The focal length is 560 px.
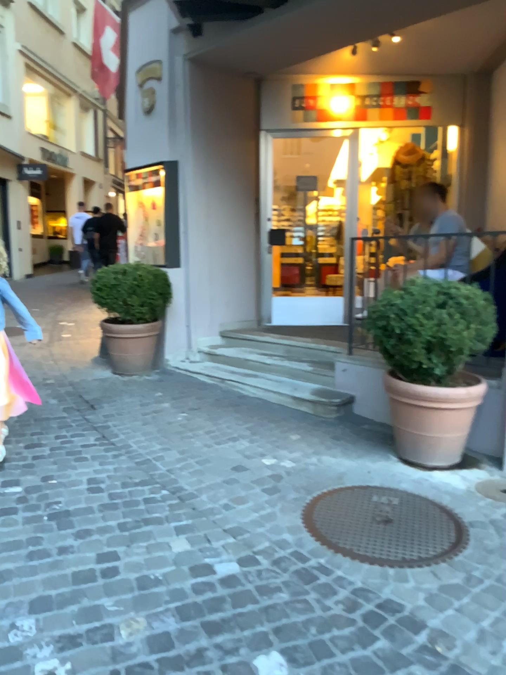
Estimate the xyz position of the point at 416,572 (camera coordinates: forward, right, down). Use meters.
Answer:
(2.12, 0.63, 0.92)

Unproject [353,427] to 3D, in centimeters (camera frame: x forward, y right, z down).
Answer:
(373, 68, 65)

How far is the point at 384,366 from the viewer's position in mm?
3197

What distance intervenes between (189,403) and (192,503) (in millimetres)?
1607

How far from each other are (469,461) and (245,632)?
1928 mm

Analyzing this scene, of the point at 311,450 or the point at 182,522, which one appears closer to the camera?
the point at 182,522

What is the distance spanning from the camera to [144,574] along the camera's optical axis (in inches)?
80.6

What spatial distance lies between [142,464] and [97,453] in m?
0.31

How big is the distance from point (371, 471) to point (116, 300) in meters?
2.72

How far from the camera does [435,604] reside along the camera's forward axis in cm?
194

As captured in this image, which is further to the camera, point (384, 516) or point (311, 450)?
point (311, 450)

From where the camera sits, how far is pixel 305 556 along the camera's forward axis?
2.21 metres

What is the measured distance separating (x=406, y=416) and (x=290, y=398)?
1.30 m

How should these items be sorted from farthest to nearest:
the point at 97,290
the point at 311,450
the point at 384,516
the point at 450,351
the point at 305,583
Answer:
the point at 97,290, the point at 311,450, the point at 450,351, the point at 384,516, the point at 305,583

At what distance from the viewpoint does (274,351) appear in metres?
4.78

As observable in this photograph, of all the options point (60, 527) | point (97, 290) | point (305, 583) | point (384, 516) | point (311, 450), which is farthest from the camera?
point (97, 290)

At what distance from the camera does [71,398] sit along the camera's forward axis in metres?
4.22

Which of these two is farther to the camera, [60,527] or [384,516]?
[384,516]

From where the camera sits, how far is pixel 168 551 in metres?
2.21

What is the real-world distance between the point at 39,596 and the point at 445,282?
243cm

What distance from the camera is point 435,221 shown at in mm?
4703

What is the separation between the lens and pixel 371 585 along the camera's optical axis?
203 cm

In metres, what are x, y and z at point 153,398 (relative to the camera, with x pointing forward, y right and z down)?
(4.31, -0.77, 0.53)
